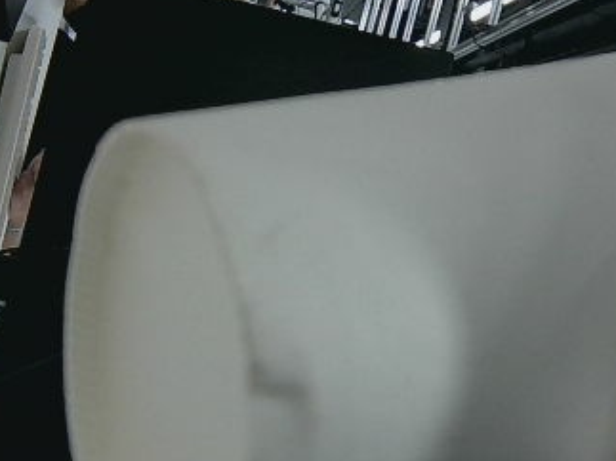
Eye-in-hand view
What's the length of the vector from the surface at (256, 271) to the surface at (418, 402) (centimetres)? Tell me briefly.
That's roughly 2.4 cm.
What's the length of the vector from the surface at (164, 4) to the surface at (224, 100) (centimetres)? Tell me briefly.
That's roughly 9.4 cm.
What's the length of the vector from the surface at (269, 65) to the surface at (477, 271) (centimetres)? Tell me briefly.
That's roughly 64.9 cm.
